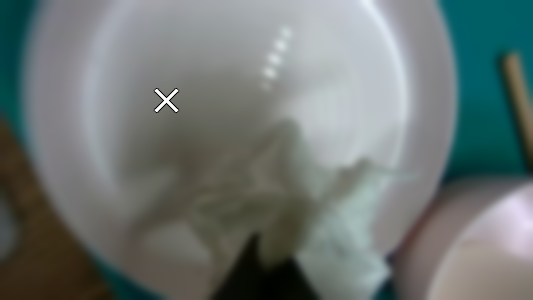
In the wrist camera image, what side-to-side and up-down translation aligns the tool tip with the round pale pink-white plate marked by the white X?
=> 4.6 cm left and 3.8 cm up in the tool frame.
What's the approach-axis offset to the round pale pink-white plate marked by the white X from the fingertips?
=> About 5.2 cm along the axis.
